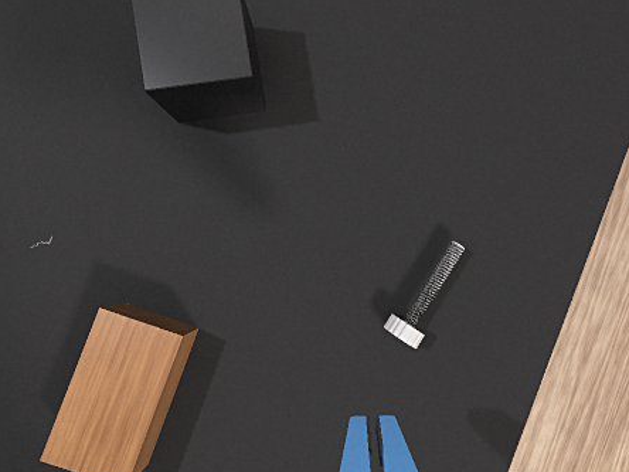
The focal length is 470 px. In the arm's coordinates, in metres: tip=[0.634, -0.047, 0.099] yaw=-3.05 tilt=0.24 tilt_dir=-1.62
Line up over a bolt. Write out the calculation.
Bolt: at (421, 302)
Where the gripper would land: (356, 361)
Offset right in the image ≈ 0.032 m
Offset up in the image ≈ 0.031 m
Image right, in the arm's axes = (cos(yaw), sin(yaw)) = (cos(-3.05), sin(-3.05)) = (-0.996, -0.091)
Image up, in the arm's axes = (-sin(yaw), cos(yaw)) = (0.091, -0.996)
Move = offset right * image right + offset up * image up = 0.032 * (-0.996, -0.091) + 0.031 * (0.091, -0.996) = (-0.029, -0.034) m
Target = tip + move = (0.634, -0.047) + (-0.029, -0.034) = (0.605, -0.081) m
Length of the move = sqrt((-0.029)^2 + (-0.034)^2) = 0.045 m
Lined up before moving (within 0.02 m)? 0.045 >= 0.02, so no
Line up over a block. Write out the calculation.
Block: at (119, 394)
Where the gripper would land: (356, 361)
Offset right in the image ≈ -0.106 m
Offset up in the image ≈ -0.005 m
Image right, in the arm's axes = (cos(yaw), sin(yaw)) = (cos(-3.05), sin(-3.05)) = (-0.996, -0.091)
Image up, in the arm's axes = (-sin(yaw), cos(yaw)) = (0.091, -0.996)
Move = offset right * image right + offset up * image up = -0.106 * (-0.996, -0.091) + (-0.005) * (0.091, -0.996) = (0.105, 0.015) m
Target = tip + move = (0.634, -0.047) + (0.105, 0.015) = (0.739, -0.032) m
Length of the move = sqrt(0.105^2 + 0.015^2) = 0.106 m
Lined up before moving (within 0.02 m)? 0.106 >= 0.02, so no
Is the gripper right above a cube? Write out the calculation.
Cube: at (197, 48)
Where the gripper would land: (356, 361)
Offset right in the image ≈ -0.067 m
Offset up in the image ≈ 0.143 m
Image right, in the arm's axes = (cos(yaw), sin(yaw)) = (cos(-3.05), sin(-3.05)) = (-0.996, -0.091)
Image up, in the arm's axes = (-sin(yaw), cos(yaw)) = (0.091, -0.996)
Move = offset right * image right + offset up * image up = -0.067 * (-0.996, -0.091) + 0.143 * (0.091, -0.996) = (0.080, -0.136) m
Target = tip + move = (0.634, -0.047) + (0.080, -0.136) = (0.714, -0.183) m
Length of the move = sqrt(0.080^2 + (-0.136)^2) = 0.158 m
Lined up (within 0.02 m)? 0.158 >= 0.02, so no
